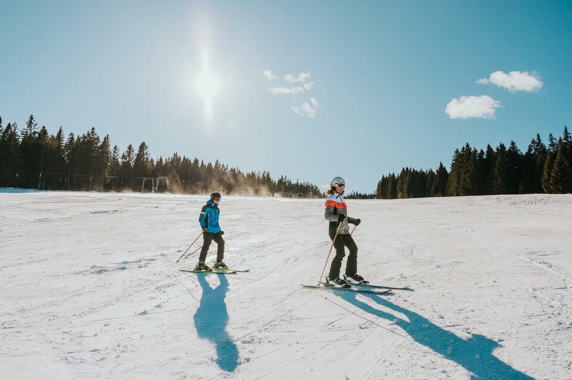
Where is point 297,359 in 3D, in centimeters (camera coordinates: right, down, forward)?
(13, 189, 326)

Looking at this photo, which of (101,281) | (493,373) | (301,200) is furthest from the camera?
(301,200)

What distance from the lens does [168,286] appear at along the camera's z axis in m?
6.03

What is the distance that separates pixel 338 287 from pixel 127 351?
149 inches

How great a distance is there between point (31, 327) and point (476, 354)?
5.73 meters

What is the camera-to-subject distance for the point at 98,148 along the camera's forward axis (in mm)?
69312

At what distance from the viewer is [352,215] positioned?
1962 centimetres

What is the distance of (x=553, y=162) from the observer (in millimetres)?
57531

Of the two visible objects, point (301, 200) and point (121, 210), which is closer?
point (121, 210)

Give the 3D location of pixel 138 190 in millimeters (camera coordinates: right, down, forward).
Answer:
(-36416, 74, 71938)

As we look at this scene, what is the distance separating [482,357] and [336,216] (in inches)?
132

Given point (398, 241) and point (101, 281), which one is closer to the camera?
point (101, 281)

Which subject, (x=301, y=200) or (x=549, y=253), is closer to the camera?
(x=549, y=253)

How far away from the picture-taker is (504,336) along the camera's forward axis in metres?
3.64

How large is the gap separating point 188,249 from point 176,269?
4.64 feet

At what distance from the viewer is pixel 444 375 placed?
2.90 metres

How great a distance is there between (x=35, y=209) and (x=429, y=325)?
21386mm

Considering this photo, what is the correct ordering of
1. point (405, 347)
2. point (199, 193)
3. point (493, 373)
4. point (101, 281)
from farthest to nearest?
point (199, 193) → point (101, 281) → point (405, 347) → point (493, 373)

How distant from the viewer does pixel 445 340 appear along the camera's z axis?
359 centimetres

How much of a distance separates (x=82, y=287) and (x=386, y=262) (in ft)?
23.8

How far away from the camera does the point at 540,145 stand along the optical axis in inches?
2862

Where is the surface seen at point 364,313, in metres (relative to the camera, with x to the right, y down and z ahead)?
(1.22, 1.93, 4.56)

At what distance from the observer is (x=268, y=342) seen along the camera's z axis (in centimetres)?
367
